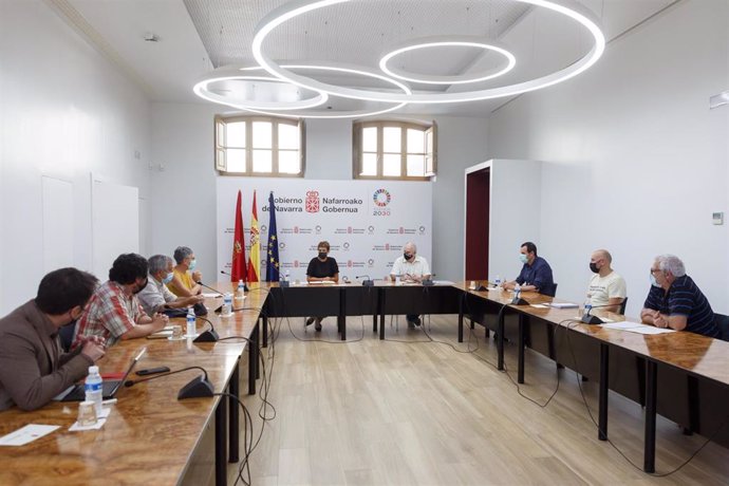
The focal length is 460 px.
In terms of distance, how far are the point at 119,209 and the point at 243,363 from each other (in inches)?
112

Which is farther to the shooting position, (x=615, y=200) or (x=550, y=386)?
(x=615, y=200)

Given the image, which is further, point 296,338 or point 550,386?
point 296,338

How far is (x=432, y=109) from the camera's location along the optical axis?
8.07 m

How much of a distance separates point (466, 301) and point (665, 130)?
2753 mm

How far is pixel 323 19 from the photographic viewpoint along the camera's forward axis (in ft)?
16.8

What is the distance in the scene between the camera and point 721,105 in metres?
3.86

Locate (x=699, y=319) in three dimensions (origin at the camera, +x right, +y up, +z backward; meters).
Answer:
(2.27, -0.52, -3.10)

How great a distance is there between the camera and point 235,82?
22.0ft

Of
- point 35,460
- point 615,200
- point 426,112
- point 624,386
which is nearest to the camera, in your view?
point 35,460

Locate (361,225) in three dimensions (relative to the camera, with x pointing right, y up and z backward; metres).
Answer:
(-0.04, 0.29, -7.74)

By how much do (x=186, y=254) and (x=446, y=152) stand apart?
5.61 metres

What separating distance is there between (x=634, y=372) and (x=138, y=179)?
22.7 feet

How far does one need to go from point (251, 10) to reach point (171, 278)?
10.0ft

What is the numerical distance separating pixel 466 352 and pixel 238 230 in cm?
411

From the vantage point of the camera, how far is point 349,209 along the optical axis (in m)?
7.70

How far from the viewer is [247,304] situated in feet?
13.6

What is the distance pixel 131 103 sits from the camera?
670 centimetres

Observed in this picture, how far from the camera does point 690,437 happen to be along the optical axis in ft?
9.65

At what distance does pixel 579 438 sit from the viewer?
9.57 ft

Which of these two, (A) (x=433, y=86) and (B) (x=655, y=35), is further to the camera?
(A) (x=433, y=86)

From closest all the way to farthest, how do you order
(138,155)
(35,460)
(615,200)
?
(35,460)
(615,200)
(138,155)

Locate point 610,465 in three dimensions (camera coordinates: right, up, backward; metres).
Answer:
(1.39, -1.25, -2.58)
